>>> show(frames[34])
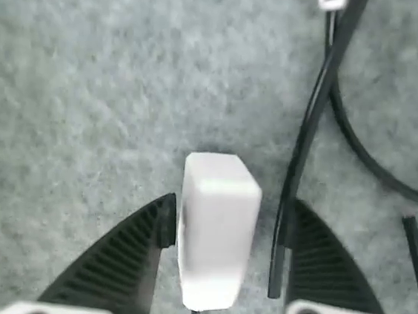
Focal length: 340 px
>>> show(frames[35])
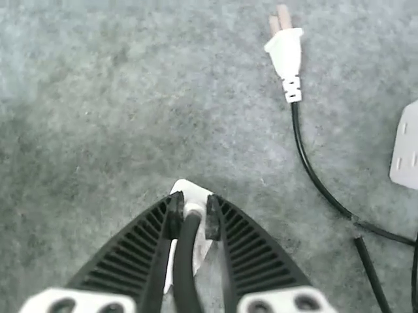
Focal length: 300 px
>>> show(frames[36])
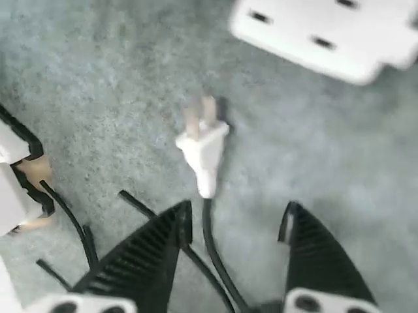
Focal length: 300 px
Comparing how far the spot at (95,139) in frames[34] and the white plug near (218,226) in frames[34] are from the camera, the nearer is the white plug near (218,226) in frames[34].
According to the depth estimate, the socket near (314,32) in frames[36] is 110 mm from the camera.
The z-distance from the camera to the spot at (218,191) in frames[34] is 111 mm.
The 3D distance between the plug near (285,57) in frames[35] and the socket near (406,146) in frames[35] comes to 80 mm.
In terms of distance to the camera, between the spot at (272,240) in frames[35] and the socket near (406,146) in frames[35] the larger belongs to the socket near (406,146) in frames[35].
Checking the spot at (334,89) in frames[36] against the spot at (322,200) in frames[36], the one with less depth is the spot at (334,89) in frames[36].
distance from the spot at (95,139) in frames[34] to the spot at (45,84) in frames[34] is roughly 28 mm
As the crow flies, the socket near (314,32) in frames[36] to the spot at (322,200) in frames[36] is 89 mm.
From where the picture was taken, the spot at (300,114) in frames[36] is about 142 mm away.
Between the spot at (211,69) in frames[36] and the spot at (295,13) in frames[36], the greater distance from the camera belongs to the spot at (211,69) in frames[36].
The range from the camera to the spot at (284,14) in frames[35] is 170 mm.
